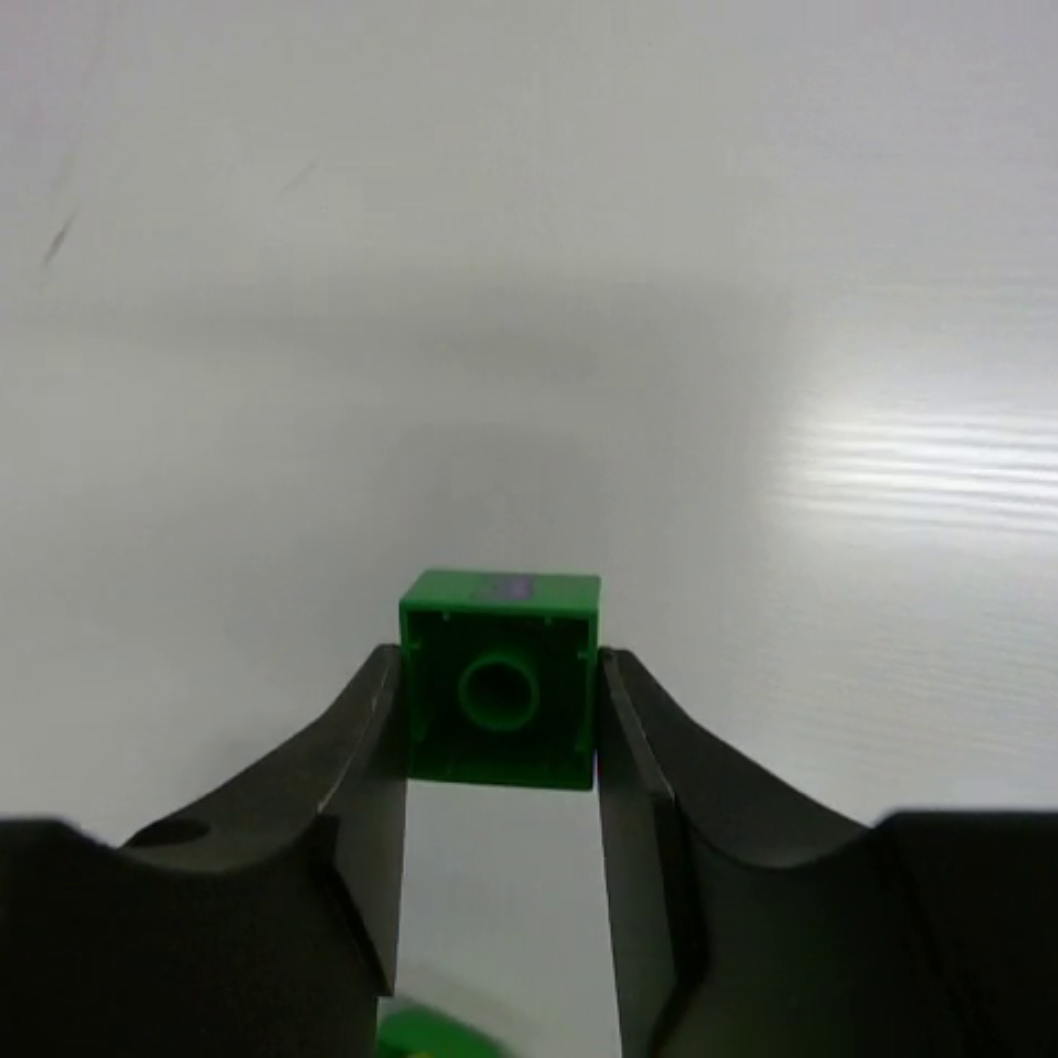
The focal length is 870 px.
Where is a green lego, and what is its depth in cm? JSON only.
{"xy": [497, 644], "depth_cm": 13.8}
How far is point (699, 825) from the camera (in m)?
0.07
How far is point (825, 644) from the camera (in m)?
0.26
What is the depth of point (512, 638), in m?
0.14
